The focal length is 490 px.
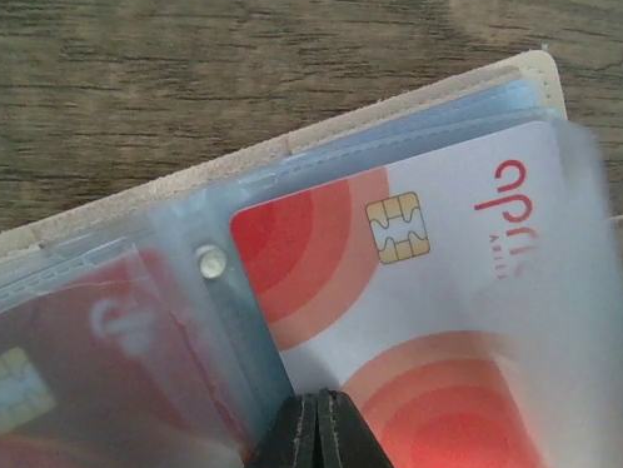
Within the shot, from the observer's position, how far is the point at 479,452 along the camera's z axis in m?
0.10

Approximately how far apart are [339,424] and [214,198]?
0.04 meters

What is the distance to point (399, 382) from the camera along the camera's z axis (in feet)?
0.31

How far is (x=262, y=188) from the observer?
0.08 m

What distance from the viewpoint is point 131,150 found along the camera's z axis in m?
0.08

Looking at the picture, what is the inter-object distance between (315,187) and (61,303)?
4.4cm

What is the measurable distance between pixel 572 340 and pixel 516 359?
1.4 centimetres

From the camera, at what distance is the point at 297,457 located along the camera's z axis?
6.7 centimetres

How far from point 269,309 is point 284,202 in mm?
19

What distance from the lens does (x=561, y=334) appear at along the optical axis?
3.94 inches

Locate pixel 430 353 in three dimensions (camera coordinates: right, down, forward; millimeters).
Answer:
(23, 23, 94)

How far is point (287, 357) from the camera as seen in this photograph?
89mm

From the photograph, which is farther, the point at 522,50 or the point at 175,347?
the point at 522,50

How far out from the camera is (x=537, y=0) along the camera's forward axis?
100mm

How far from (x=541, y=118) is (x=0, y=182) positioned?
0.307ft

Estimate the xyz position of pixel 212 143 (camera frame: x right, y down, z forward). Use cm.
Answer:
(-1.7, -1.6, 8.5)

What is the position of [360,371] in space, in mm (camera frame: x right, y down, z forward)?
(9, 26, 92)

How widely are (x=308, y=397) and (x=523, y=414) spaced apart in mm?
47

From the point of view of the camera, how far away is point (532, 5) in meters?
0.10

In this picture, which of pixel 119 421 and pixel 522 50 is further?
pixel 522 50
